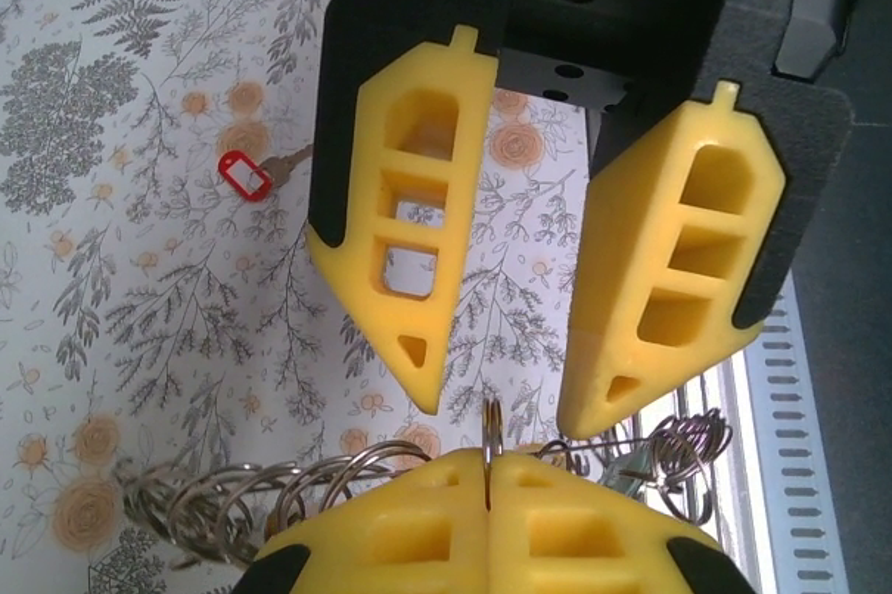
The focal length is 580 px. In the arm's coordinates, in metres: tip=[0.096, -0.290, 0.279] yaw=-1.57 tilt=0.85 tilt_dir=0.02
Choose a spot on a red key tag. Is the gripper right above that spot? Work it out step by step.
Red key tag: pixel (241, 171)
Spot straight below the gripper: (497, 498)
Gap right in the image ≈ -0.179 m
Gap up in the image ≈ 0.222 m
Image right, in the arm's axes = (cos(yaw), sin(yaw)) = (cos(-1.57), sin(-1.57)) = (0.001, -1.000)
Image up, in the arm's axes = (-sin(yaw), cos(yaw)) = (1.000, 0.001)
Move = gap right * image right + gap up * image up = -0.179 * (0.001, -1.000) + 0.222 * (1.000, 0.001) = (0.222, 0.179) m
Goal = tip + move = (0.096, -0.290) + (0.222, 0.179) = (0.318, -0.111) m
Length of the move = sqrt(0.222^2 + 0.179^2) = 0.285 m
Lined up (within 0.02 m)? 0.285 >= 0.02, so no
